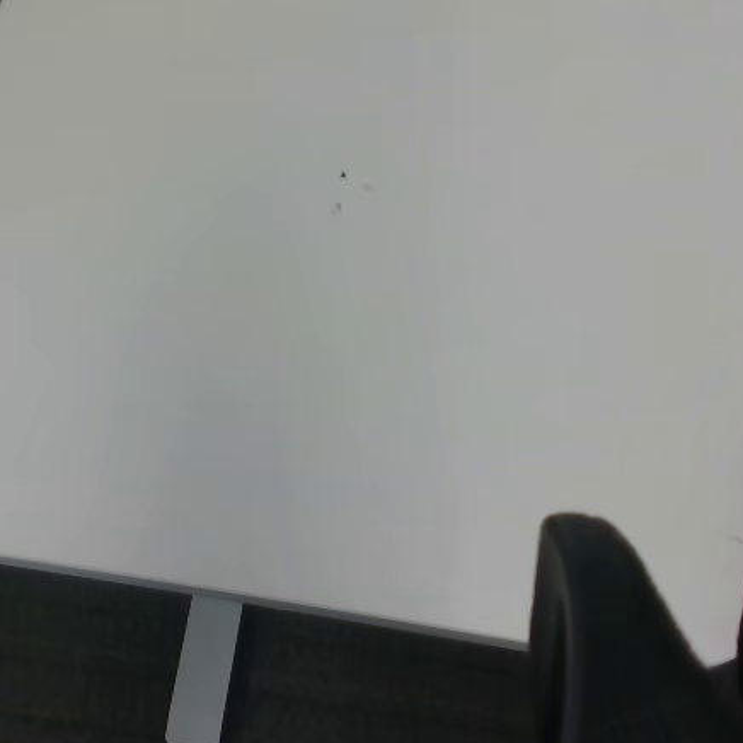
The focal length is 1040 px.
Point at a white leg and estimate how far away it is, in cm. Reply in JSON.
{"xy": [201, 680], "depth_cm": 111.7}
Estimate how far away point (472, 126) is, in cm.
58.9
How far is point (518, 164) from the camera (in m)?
0.576
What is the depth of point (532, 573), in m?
0.472
